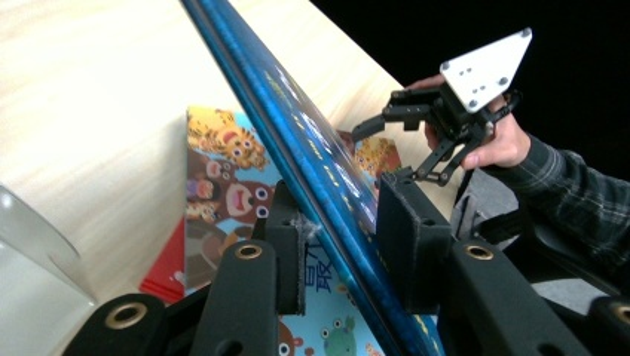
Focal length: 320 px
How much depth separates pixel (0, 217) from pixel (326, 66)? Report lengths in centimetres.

36.1 centimeters

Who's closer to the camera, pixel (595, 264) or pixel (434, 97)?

Pixel (434, 97)

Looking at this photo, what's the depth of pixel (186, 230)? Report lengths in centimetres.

25.2 centimeters

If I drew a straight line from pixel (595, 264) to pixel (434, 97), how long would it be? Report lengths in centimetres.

34.0 centimeters

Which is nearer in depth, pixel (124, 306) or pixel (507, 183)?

Pixel (124, 306)

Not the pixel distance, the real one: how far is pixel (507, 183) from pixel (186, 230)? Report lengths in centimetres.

38.6 centimeters

